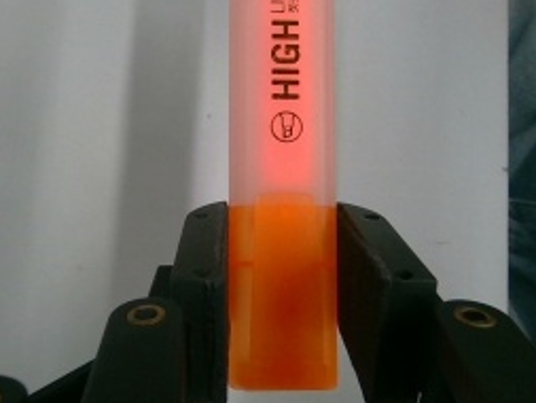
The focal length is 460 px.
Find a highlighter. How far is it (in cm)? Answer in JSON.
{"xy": [282, 336], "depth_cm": 8.4}
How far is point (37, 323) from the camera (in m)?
0.16
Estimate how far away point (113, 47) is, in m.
0.17
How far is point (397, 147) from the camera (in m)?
0.19
